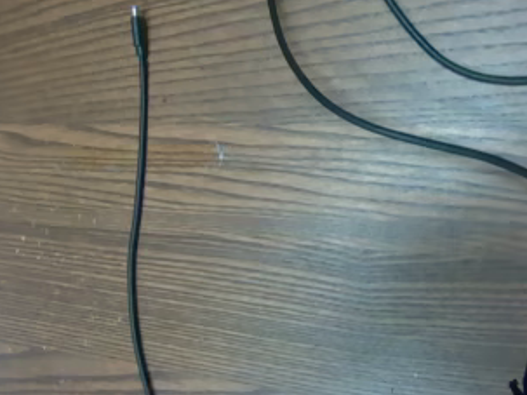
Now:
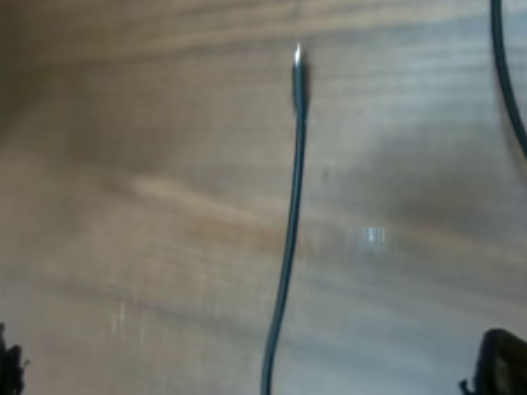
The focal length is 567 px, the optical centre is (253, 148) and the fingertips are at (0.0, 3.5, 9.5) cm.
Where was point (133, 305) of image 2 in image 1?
[31, 227]
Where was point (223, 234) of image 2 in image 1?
[95, 158]
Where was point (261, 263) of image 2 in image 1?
[124, 177]
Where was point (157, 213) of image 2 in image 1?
[45, 149]
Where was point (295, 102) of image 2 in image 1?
[136, 46]
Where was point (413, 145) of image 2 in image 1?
[222, 68]
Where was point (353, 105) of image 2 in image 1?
[180, 44]
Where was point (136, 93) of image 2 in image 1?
[27, 55]
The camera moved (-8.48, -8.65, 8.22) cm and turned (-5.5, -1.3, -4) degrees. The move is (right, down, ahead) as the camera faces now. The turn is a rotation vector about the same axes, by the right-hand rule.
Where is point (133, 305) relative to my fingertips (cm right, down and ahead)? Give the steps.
Same point in image 1: (31, 227)
Lens distortion: small
Corrected for the turn = (31, 227) rotated by (5.5, 1.3, 4) degrees = (44, 157)
Disparity in y = 157 − 305 = -148 px
Pixels from centre = 157 − 148 = 9 px
Depth = (focal length × move down − pixels from centre × move ahead) ÷ disparity = (567 × (-8.65) − 9 × 8.22) ÷ (-148) = (-4904.55 − 73.98) ÷ (-148) = -4978.53 ÷ (-148) = 33.6 cm
Right of the camera = (x − centre x) × depth ÷ focal length = (133 − 253) × 33.6 ÷ 567 = -7.1 cm
Down from the camera = (y − centre y) × depth ÷ focal length = (305 − 148) × 33.6 ÷ 567 = 9.3 cm
Offset = (right, down, depth) − fingertips = (-7.1, 9.3, 33.6) − (0.0, 3.5, 9.5) = (-7.1, 5.8, 24.1) cm
Between the fingers? no
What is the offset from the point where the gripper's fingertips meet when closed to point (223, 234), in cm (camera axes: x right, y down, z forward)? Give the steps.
Same point in image 1: (95, 158)
Lens distortion: small
Corrected for the turn = (95, 158) rotated by (5.5, 1.3, 4) degrees = (110, 93)
Disparity in y = 93 − 234 = -141 px
Pixels from centre = 93 − 148 = -55 px
Depth = (focal length × move down − pixels from centre × move ahead) ÷ disparity = (567 × (-8.65) − (-55) × 8.22) ÷ (-141) = (-4904.55 − (-452.1)) ÷ (-141) = -4452.45 ÷ (-141) = 31.6 cm
Right of the camera = (x − centre x) × depth ÷ focal length = (223 − 253) × 31.6 ÷ 567 = -1.7 cm
Down from the camera = (y − centre y) × depth ÷ focal length = (234 − 148) × 31.6 ÷ 567 = 4.8 cm
Offset = (right, down, depth) − fingertips = (-1.7, 4.8, 31.6) − (0.0, 3.5, 9.5) = (-1.7, 1.3, 22.1) cm
Between the fingers? no
